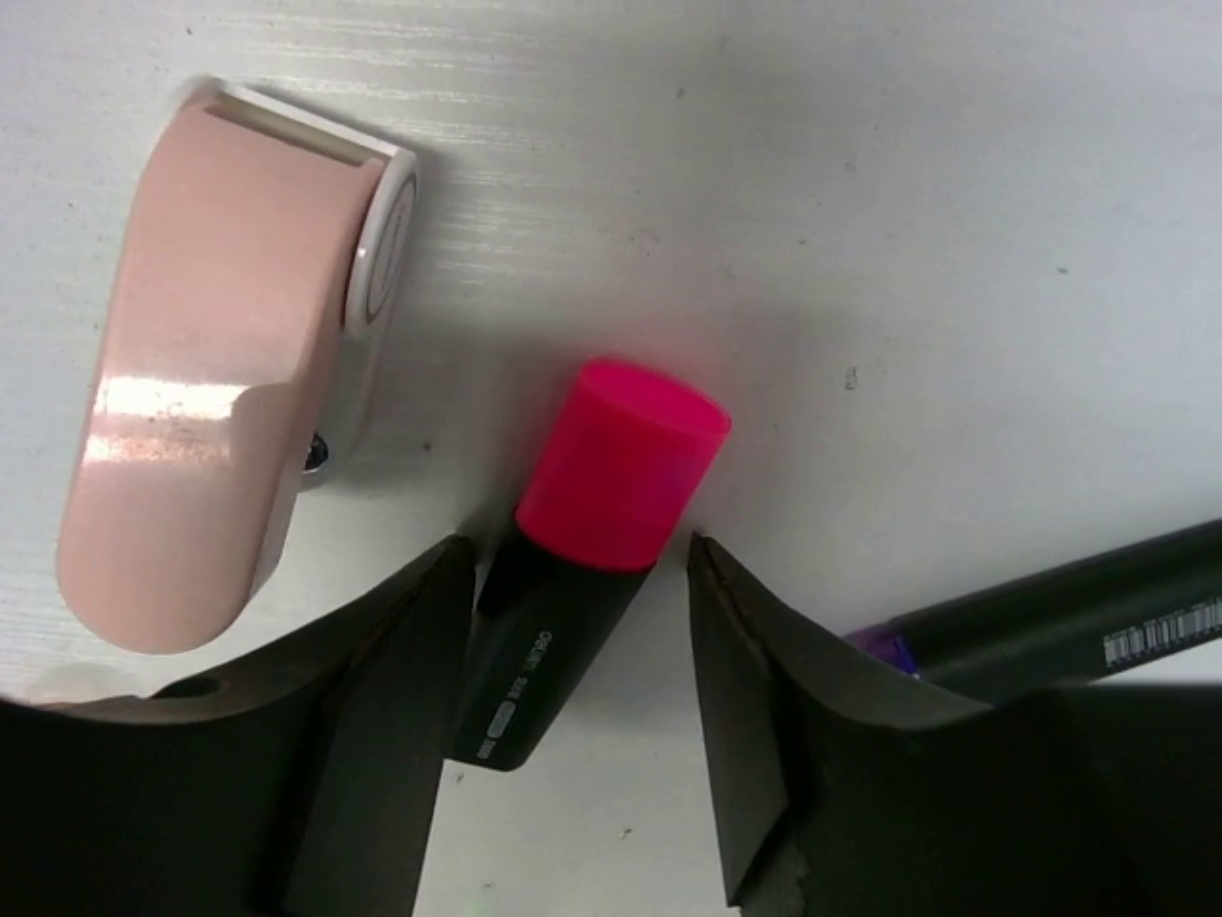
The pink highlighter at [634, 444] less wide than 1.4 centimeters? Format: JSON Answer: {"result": false}
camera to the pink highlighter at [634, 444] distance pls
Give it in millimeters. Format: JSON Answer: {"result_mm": 117}
